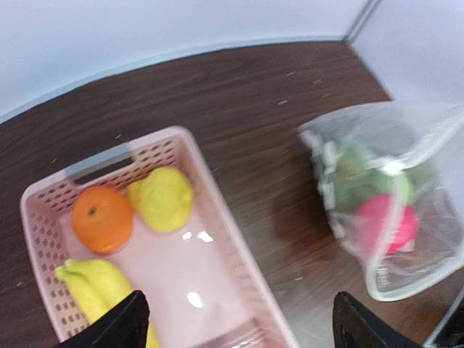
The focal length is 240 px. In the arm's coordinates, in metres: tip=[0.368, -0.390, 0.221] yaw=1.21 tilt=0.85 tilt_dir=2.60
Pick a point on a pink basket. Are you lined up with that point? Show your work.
Pink basket: at (197, 275)
Where the gripper would land if lowered vertically: (207, 289)
Gap right in the picture ≈ -0.013 m
Gap up in the picture ≈ 0.018 m
Picture right, in the arm's axes = (cos(yaw), sin(yaw)) = (cos(1.21), sin(1.21)) = (0.353, 0.936)
Picture up, in the arm's axes = (-sin(yaw), cos(yaw)) = (-0.936, 0.353)
Move = gap right × picture right + gap up × picture up = -0.013 × (0.353, 0.936) + 0.018 × (-0.936, 0.353) = (-0.021, -0.006) m
Goal = tip + move = (0.368, -0.390) + (-0.021, -0.006) = (0.347, -0.396) m
Distance to move = √((-0.021)² + (-0.006)²) = 0.022 m
Lined up (within 0.02 m)? 0.022 ≥ 0.02, so no
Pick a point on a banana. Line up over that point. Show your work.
Banana: at (90, 304)
Where the gripper would land if lowered vertically: (207, 289)
Gap right in the picture ≈ -0.135 m
Gap up in the picture ≈ -0.030 m
Picture right, in the arm's axes = (cos(yaw), sin(yaw)) = (cos(1.21), sin(1.21)) = (0.353, 0.936)
Picture up, in the arm's axes = (-sin(yaw), cos(yaw)) = (-0.936, 0.353)
Move = gap right × picture right + gap up × picture up = -0.135 × (0.353, 0.936) + (-0.030) × (-0.936, 0.353) = (-0.020, -0.137) m
Goal = tip + move = (0.368, -0.390) + (-0.020, -0.137) = (0.348, -0.527) m
Distance to move = √((-0.020)² + (-0.137)²) = 0.138 m
Lined up before the move (within 0.02 m)? 0.138 ≥ 0.02, so no
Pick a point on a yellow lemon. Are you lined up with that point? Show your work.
Yellow lemon: at (162, 197)
Where the gripper would land if lowered vertically: (207, 289)
Gap right in the picture ≈ -0.057 m
Gap up in the picture ≈ 0.094 m
Picture right, in the arm's axes = (cos(yaw), sin(yaw)) = (cos(1.21), sin(1.21)) = (0.353, 0.936)
Picture up, in the arm's axes = (-sin(yaw), cos(yaw)) = (-0.936, 0.353)
Move = gap right × picture right + gap up × picture up = -0.057 × (0.353, 0.936) + 0.094 × (-0.936, 0.353) = (-0.108, -0.020) m
Goal = tip + move = (0.368, -0.390) + (-0.108, -0.020) = (0.260, -0.410) m
Distance to move = √((-0.108)² + (-0.020)²) = 0.110 m
Lined up (within 0.02 m)? 0.110 ≥ 0.02, so no
